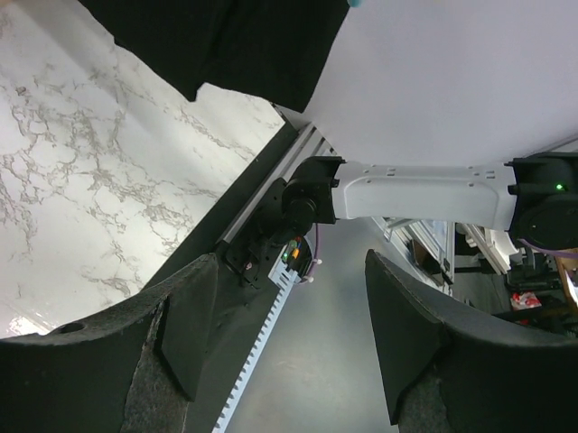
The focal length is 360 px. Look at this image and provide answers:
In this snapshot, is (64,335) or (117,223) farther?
(117,223)

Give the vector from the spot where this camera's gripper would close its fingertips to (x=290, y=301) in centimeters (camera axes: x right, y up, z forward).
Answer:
(-0.4, -10.5, 37.0)

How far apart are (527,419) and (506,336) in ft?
0.05

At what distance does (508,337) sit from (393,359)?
2.05 inches

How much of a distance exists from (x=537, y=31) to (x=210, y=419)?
693 mm

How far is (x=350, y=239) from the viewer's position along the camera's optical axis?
27.26 inches

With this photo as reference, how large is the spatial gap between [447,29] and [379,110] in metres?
0.18

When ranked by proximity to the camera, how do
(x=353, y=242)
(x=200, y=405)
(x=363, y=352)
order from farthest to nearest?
(x=353, y=242)
(x=363, y=352)
(x=200, y=405)

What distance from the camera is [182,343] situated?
104 millimetres

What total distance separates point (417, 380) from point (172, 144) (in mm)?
456

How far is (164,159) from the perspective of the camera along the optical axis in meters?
0.46

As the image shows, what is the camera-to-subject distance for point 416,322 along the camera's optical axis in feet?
0.29

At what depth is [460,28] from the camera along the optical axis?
559mm

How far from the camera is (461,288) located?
3.00 metres

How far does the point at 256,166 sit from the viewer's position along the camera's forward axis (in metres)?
0.59

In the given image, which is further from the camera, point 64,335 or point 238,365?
point 238,365

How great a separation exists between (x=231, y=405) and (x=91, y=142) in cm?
33.7

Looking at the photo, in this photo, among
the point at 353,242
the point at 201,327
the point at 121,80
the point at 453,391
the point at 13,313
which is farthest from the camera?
the point at 353,242

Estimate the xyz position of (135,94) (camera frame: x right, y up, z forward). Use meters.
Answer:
(-0.209, 0.162, 0.461)

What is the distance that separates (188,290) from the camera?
4.33 inches

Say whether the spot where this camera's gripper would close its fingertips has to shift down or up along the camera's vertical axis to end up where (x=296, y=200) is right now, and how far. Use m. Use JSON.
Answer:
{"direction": "up", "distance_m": 0.040}

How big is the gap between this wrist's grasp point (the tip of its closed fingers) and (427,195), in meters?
0.28

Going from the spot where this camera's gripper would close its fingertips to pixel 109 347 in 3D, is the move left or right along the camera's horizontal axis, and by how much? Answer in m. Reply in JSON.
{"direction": "left", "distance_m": 0.032}

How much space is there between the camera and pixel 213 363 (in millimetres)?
398

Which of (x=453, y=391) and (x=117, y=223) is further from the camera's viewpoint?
(x=117, y=223)

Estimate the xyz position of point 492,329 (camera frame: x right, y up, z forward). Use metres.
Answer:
(0.040, -0.023, 0.071)

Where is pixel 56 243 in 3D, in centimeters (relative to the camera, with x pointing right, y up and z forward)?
(-22.8, -2.4, 33.5)
